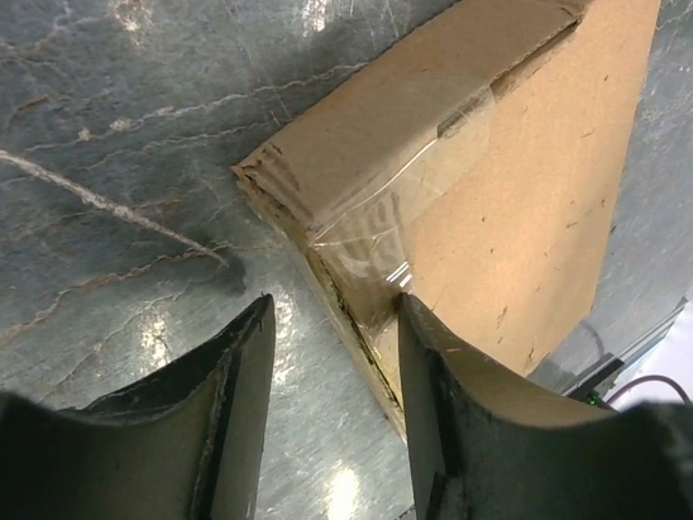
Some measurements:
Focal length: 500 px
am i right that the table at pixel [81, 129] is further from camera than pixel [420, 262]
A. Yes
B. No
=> B. No
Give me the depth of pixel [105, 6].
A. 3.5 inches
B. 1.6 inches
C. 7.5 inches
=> A. 3.5 inches
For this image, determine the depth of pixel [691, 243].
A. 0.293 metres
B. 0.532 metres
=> B. 0.532 metres
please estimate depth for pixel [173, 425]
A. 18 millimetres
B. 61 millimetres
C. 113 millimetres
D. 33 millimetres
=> B. 61 millimetres
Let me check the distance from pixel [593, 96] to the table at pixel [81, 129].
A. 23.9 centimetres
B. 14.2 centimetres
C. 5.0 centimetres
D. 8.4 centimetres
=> B. 14.2 centimetres
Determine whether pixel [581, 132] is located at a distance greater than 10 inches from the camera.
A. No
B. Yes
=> A. No
